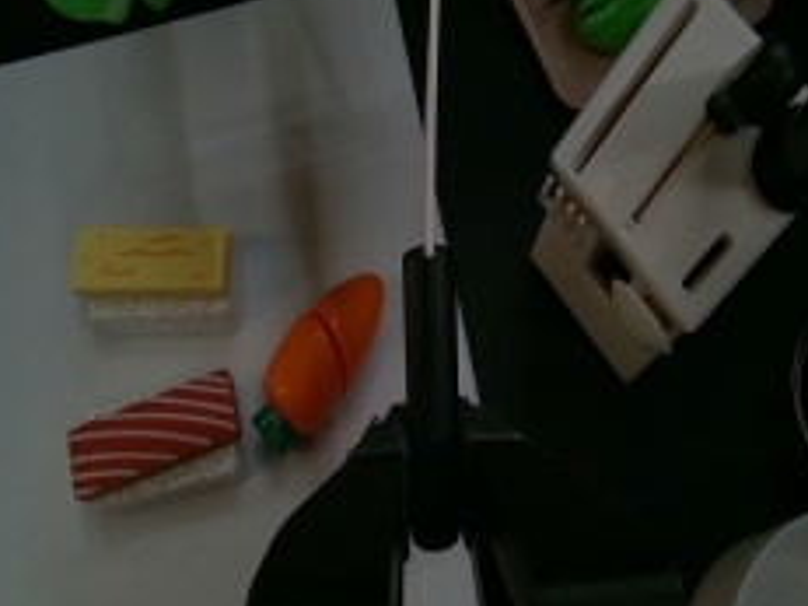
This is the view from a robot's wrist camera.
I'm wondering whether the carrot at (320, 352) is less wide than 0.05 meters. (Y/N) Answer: Y
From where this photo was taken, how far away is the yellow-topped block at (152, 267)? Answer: That's 28.4 centimeters.
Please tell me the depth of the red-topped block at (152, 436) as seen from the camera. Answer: Maybe 26.4 centimeters.
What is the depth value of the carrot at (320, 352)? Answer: I'd estimate 27.1 centimeters.
